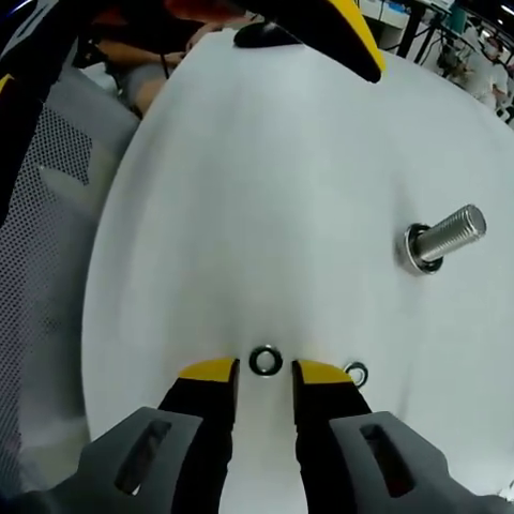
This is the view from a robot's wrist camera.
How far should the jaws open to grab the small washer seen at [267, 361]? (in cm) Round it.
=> 2
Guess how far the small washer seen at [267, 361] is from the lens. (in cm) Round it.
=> 12
